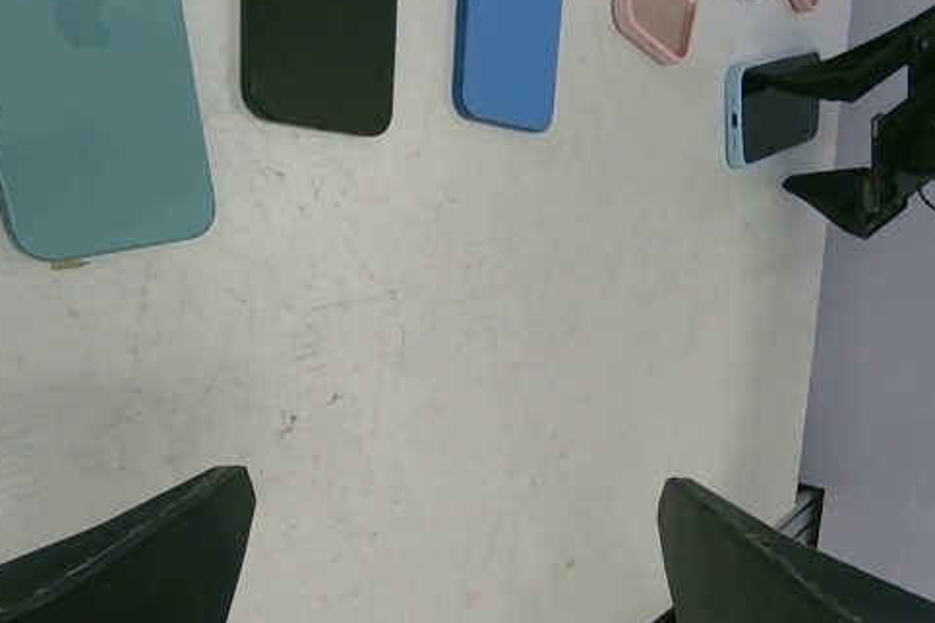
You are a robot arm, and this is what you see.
### how far is the teal phone @ x=66, y=20 off the gripper centerline, left or right in inches? Number only. Count right as positive.
-5.0

### How far does the hand have to reach forward to get level with the teal phone @ x=66, y=20 in inches? Number only.
6.3

